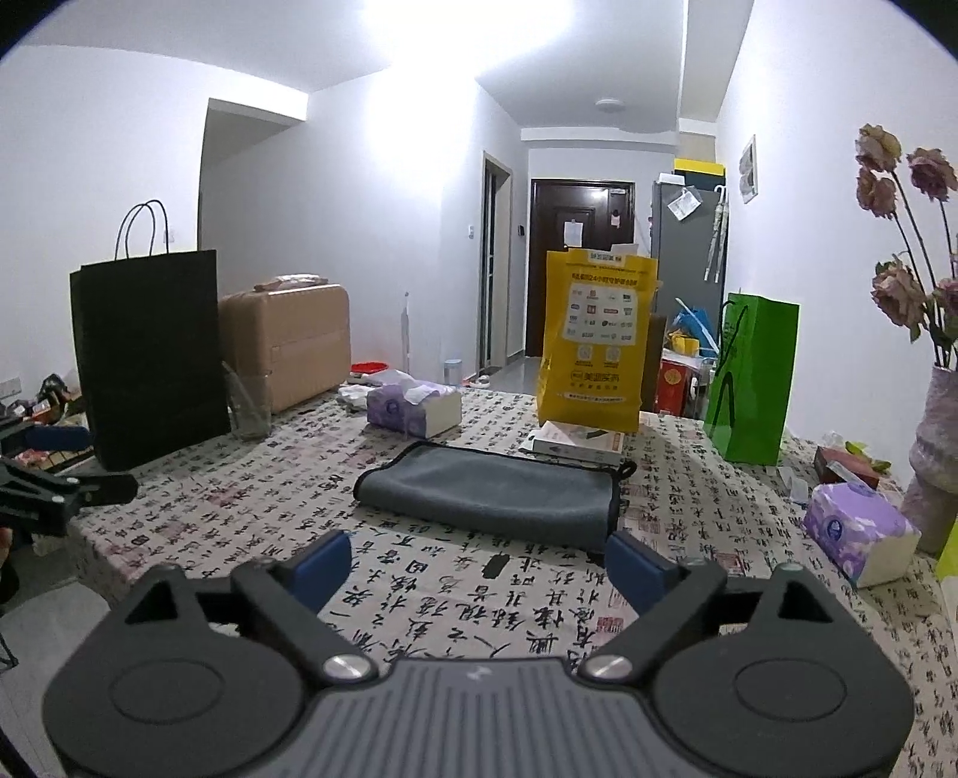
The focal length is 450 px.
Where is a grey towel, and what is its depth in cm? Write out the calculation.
Position in the image: (517, 498)
Edges: (357, 481), (619, 507)
Span in pixels = sqrt((619 - 357)^2 + (507 - 481)^2) = 263 px
Physical span ≈ 29.4 cm
Distance = focal length * physical span / span in pixels = 450 * 29.4 / 263 = 50.3 cm
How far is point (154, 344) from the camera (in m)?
0.547
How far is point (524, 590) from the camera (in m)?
0.376
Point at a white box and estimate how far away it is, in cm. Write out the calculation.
Position in the image: (587, 444)
Edges: (534, 435), (622, 450)
Span in pixels = sqrt((622 - 534)^2 + (450 - 435)^2) = 89 px
Physical span ≈ 13.4 cm
Distance = focal length * physical span / span in pixels = 450 * 13.4 / 89 = 67.8 cm
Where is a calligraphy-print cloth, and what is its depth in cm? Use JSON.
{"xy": [427, 590], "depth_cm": 37.2}
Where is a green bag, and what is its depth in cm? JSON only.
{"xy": [749, 390], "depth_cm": 60.8}
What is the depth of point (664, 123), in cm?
335.6
